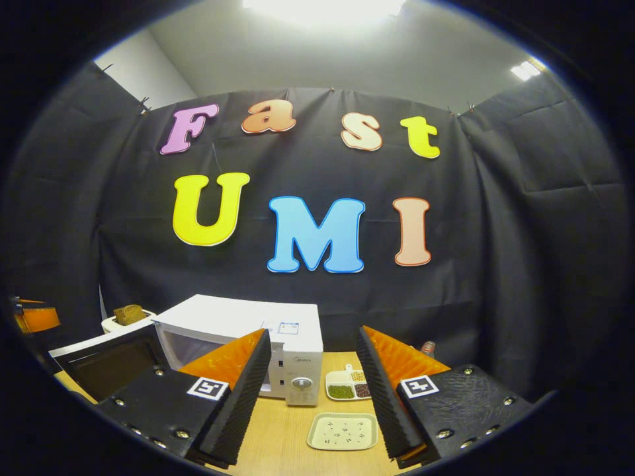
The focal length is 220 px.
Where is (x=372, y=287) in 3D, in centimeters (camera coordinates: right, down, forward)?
(19.7, 19.8, 71.4)

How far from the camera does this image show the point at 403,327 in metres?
0.697

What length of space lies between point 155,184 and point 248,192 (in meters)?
0.442

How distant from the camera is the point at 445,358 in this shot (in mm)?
653

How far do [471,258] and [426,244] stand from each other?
248mm

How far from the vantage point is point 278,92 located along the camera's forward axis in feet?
2.425

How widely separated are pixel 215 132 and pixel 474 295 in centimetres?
135.1

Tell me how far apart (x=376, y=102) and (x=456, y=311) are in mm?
1117

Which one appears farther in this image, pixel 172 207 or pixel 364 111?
pixel 364 111

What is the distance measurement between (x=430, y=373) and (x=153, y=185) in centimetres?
99.9

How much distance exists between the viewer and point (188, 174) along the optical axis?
0.680 m

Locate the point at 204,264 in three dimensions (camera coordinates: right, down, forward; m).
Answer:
(-0.403, 0.104, 0.668)

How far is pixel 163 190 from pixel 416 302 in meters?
1.115

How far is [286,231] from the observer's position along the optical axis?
70.1cm

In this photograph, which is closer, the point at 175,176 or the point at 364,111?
the point at 175,176

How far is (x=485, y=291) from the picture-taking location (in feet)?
2.140

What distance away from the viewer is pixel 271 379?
1.162 feet

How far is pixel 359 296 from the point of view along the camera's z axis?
70.8 centimetres

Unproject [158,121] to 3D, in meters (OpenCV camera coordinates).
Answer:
(-0.788, -0.669, 0.665)

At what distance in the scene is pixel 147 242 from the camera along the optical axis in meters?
0.647
